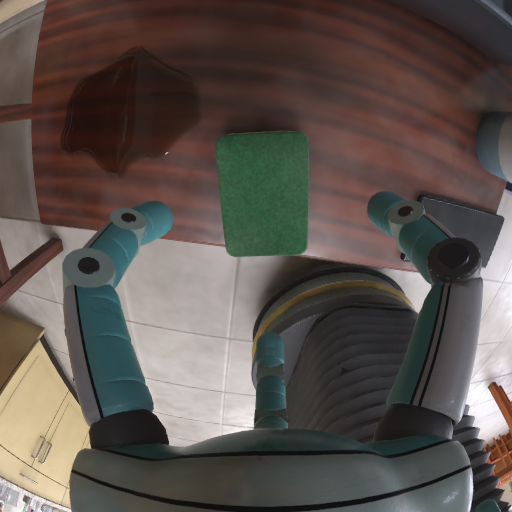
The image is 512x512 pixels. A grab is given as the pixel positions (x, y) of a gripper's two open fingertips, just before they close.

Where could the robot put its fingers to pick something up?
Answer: [[210, 194], [318, 188]]

